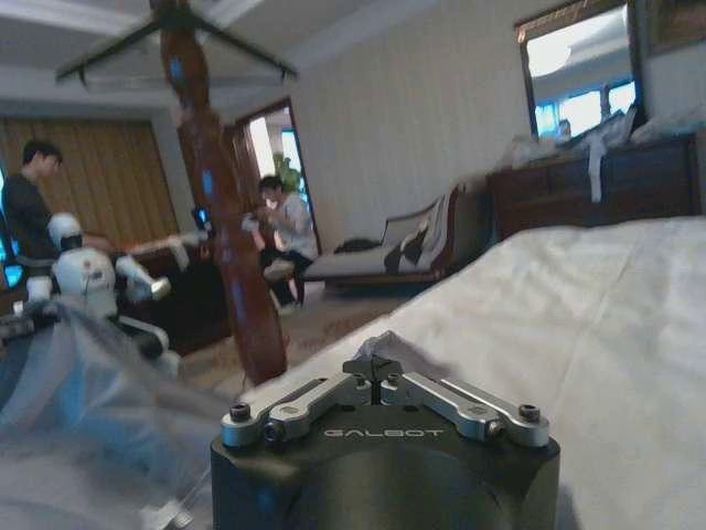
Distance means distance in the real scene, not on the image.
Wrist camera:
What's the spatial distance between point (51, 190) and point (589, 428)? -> 527 cm
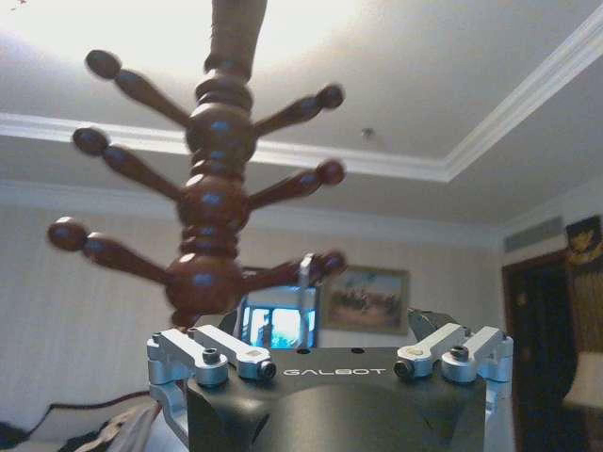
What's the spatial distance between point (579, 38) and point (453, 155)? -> 111 cm
